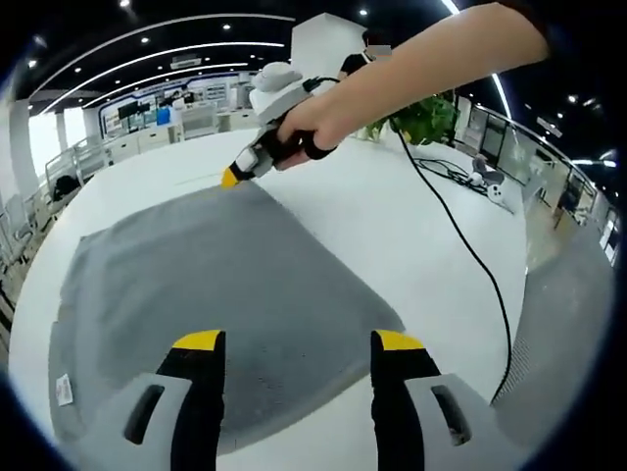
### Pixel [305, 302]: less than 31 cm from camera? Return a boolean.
True

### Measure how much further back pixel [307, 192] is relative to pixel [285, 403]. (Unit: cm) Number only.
24.3

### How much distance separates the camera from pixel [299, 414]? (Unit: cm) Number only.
10.3

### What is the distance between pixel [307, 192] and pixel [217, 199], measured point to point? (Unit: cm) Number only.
15.2

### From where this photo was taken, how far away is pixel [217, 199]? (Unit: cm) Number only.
31.8

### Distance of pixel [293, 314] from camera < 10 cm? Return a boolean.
False

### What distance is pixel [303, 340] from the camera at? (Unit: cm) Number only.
15.0

